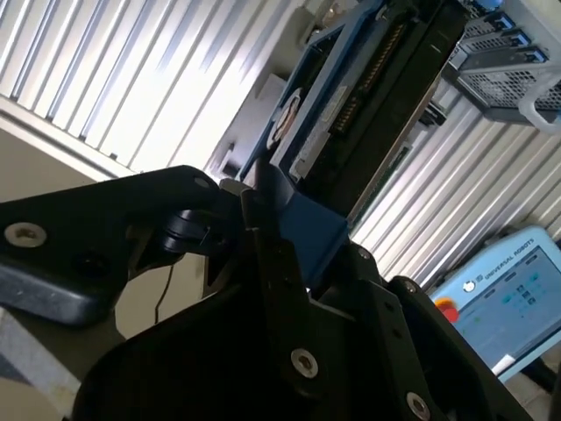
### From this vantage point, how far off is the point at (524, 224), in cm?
Approx. 50.0 cm

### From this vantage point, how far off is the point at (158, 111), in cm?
Approx. 40.4 cm

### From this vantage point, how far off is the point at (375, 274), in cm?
Approx. 11.7 cm

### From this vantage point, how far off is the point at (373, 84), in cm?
Approx. 11.7 cm

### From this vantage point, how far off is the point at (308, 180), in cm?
Approx. 12.2 cm

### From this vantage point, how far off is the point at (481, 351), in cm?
Approx. 52.2 cm

